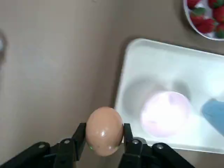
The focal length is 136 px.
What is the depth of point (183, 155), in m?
0.397
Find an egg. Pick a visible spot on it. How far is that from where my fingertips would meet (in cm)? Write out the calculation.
Where the fingertips would meet: at (105, 130), depth ~ 15.6 cm
Egg: at (104, 130), depth ~ 13.5 cm
Ahead = object depth - fingertip depth = 13.5 - 15.6 = -2.1 cm
Right of the fingertips ~ 0.0 cm
Down from the fingertips ~ -0.6 cm
Distance = sqrt(ahead**2 + right**2 + down**2) = sqrt((-2.1)**2 + 0.0**2 + (-0.6)**2) = 2.2 cm
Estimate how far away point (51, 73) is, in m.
0.313
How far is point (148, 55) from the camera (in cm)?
31.6
